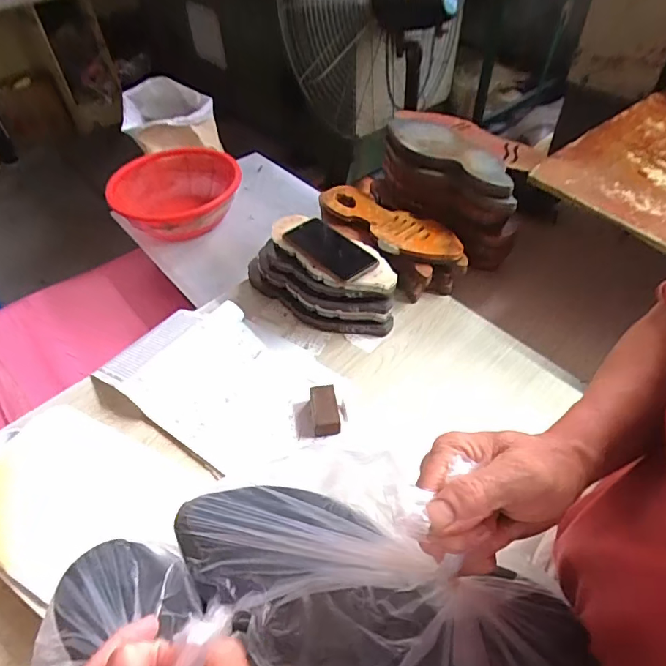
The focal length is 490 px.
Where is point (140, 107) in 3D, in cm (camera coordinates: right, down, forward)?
(-78.3, -91.7, 197.8)

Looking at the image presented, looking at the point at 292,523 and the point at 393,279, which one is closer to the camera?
the point at 292,523

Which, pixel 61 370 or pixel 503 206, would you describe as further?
pixel 61 370

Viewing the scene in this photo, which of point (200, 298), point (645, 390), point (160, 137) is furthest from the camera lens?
point (160, 137)

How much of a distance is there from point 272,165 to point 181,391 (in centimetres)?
121.3

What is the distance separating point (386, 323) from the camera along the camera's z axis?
2.614ft

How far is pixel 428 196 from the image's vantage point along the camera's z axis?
87.5 cm

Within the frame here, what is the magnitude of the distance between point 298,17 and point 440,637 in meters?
1.29

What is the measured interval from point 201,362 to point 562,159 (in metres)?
0.66

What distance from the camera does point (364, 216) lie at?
35.23 inches

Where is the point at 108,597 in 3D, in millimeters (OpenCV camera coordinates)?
(-160, 189, 346)

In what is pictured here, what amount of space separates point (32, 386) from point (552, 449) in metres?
1.48

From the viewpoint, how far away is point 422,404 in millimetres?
736

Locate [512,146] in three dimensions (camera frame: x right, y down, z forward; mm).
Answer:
(326, -339, 880)

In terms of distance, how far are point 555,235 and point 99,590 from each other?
2.721 ft

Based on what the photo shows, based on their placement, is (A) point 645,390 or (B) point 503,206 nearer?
(A) point 645,390

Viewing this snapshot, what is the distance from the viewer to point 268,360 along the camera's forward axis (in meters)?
0.79

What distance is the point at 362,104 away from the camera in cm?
170.5

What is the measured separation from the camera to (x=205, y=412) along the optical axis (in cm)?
72.6

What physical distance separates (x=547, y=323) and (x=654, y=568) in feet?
2.24

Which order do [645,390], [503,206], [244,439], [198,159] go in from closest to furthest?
[645,390] → [244,439] → [503,206] → [198,159]

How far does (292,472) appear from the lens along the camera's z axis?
0.67 metres

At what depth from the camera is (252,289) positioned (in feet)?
2.96
